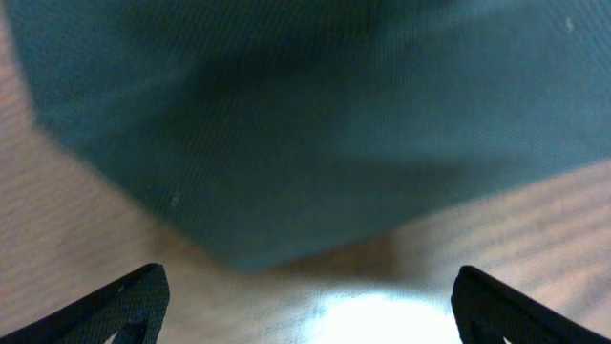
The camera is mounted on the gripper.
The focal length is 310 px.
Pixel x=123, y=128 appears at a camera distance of 12.8 centimetres.
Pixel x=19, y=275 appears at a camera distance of 12.8 centimetres.
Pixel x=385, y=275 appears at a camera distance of 12.6 centimetres.
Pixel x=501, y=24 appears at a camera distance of 12.6 centimetres.
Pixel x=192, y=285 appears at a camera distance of 12.7 centimetres.
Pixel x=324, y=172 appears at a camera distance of 12.7 centimetres.
